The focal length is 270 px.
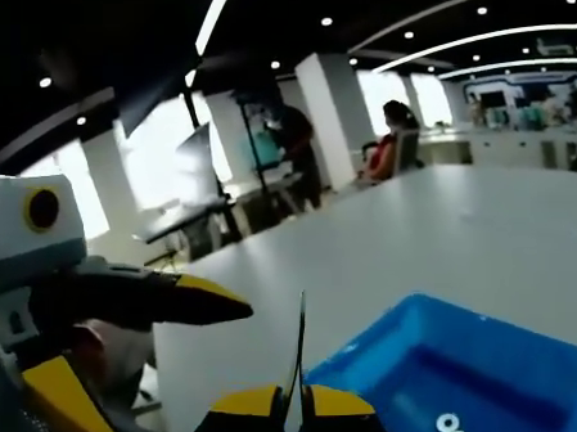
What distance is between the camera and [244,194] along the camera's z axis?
211.2cm

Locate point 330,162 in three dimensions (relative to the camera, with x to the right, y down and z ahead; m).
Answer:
(0.654, -0.840, 4.169)

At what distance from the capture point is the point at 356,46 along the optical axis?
362.7 centimetres

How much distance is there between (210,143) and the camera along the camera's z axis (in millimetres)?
747

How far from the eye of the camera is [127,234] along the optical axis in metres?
3.64

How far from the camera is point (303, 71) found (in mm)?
3806

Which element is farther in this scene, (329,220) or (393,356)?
(329,220)

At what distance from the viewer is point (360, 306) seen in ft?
0.97

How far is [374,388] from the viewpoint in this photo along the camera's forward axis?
0.17 m

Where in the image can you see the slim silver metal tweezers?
(300,340)

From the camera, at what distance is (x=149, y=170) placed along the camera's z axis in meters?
3.69

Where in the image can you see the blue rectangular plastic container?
(521,347)

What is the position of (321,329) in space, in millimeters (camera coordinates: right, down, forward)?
(36, 123, 275)

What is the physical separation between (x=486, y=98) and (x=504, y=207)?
4.78 m

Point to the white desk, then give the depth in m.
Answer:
[495, 243], 0.323 m

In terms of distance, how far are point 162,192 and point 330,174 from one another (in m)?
2.62

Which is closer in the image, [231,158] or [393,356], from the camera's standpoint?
[393,356]

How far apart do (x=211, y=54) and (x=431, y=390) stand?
388.2cm

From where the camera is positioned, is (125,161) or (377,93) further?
(377,93)

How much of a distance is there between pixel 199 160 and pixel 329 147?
3.46m
